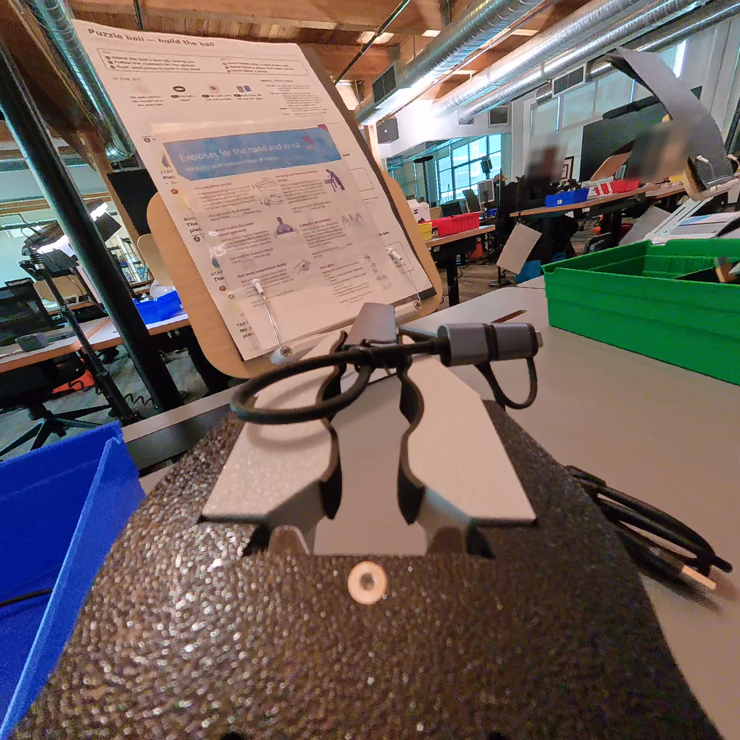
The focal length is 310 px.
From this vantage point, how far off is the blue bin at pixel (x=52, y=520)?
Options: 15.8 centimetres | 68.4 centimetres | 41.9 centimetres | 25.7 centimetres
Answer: 25.7 centimetres
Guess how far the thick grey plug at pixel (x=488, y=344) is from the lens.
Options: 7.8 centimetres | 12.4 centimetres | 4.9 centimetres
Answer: 12.4 centimetres
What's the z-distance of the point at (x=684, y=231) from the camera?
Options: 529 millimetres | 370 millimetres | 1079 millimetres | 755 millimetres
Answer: 1079 millimetres
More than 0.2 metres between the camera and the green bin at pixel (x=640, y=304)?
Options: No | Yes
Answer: Yes
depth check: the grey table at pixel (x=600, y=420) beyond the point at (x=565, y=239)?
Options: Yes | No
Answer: No
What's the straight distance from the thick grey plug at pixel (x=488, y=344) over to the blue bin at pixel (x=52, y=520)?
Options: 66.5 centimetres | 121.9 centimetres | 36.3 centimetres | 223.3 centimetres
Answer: 36.3 centimetres
